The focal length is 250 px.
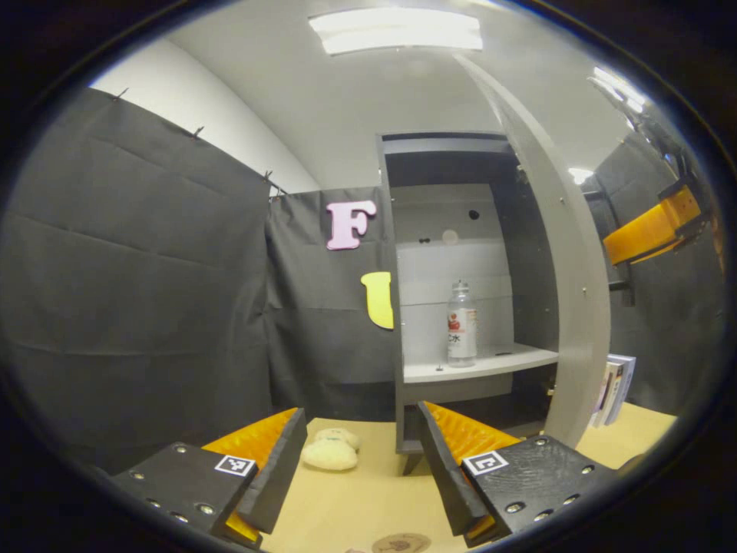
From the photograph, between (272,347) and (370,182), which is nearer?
(272,347)

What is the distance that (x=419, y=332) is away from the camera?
0.838 metres

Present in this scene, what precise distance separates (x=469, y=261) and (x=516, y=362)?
1.542ft

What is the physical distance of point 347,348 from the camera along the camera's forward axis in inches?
49.53

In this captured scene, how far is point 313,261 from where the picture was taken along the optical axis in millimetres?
1451

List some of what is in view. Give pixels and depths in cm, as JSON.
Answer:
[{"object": "shelf", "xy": [477, 365], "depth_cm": 54.8}, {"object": "bottle", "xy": [461, 322], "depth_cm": 57.1}]

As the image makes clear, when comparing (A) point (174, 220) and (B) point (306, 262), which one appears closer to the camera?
(A) point (174, 220)

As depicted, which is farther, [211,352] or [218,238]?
[218,238]

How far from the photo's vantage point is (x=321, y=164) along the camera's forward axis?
3.365 m

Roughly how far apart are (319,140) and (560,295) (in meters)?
3.369

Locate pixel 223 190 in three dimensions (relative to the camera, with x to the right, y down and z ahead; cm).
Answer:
(-82.7, -57.0, 115.1)

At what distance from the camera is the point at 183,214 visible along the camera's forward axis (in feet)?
2.873

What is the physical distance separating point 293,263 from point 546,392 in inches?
56.07

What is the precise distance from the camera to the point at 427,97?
2.032 meters

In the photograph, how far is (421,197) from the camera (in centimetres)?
94.5

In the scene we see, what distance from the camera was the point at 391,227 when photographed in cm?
59.2

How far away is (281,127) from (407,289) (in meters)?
3.017

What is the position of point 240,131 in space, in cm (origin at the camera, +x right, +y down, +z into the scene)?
(-123.4, -164.2, 178.5)
